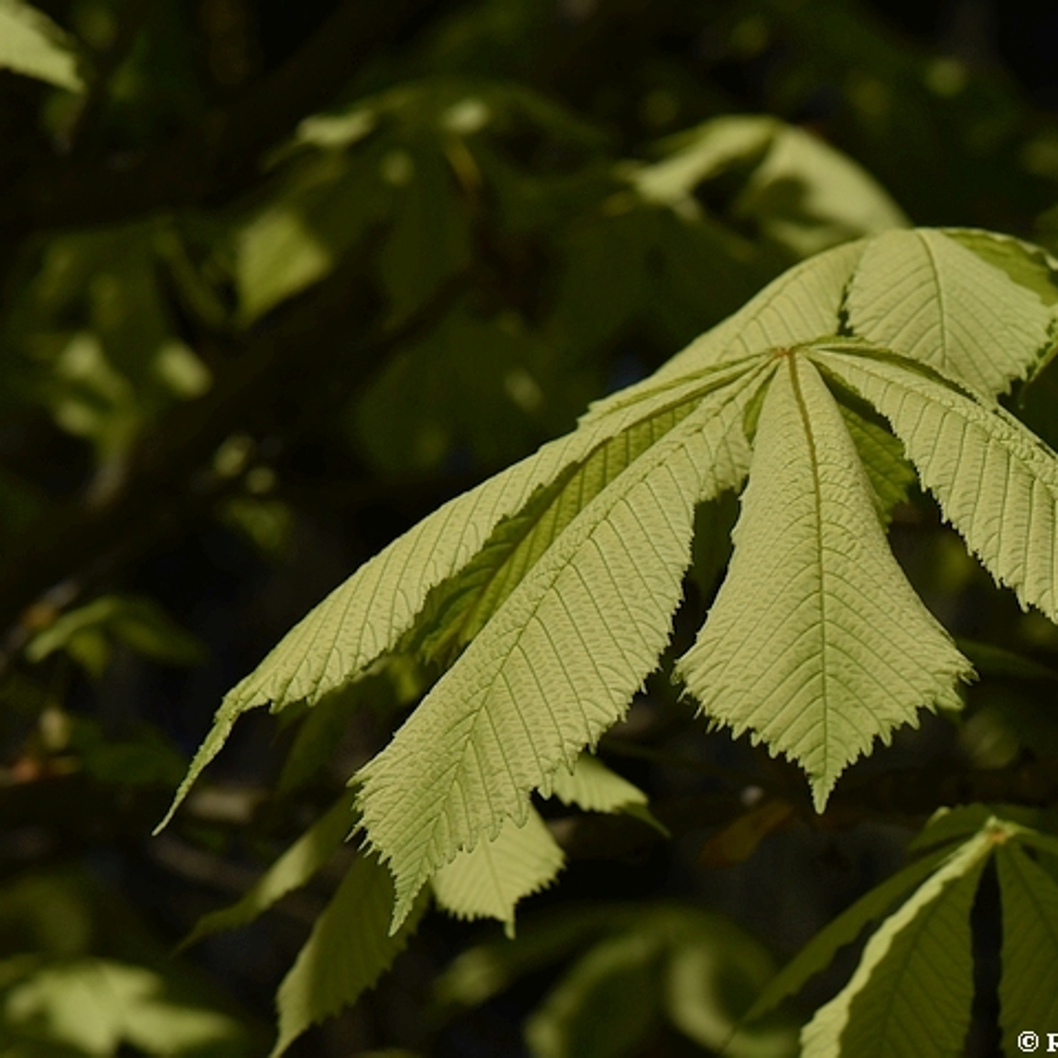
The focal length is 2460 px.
Prompt: Depth estimate for the palmate compound leaf located at (642,552), please.
A. 12 cm
B. 48 cm
C. 97 cm
D. 24 cm
Response: B

Prompt: Find the distance between the green leaflet located at (413,576) and the camera.
A. 98 cm
B. 70 cm
C. 35 cm
D. 50 cm
Response: D

Prompt: Depth of pixel (472,893) minus depth of pixel (743,686)?
A. 14 cm
B. 26 cm
C. 7 cm
D. 4 cm
Response: A

Prompt: What's the range from the camera to pixel (303,660)?
A. 49 cm
B. 93 cm
Response: A

Prompt: Where along the depth axis is pixel (1021,552), counting from the camera?
A. 48 cm
B. 16 cm
C. 23 cm
D. 33 cm
Response: A

Prompt: how far between pixel (1021,552) and the palmate compound leaf located at (642,552)
A. 7 cm
B. 16 cm
C. 3 cm
D. 2 cm
Response: A

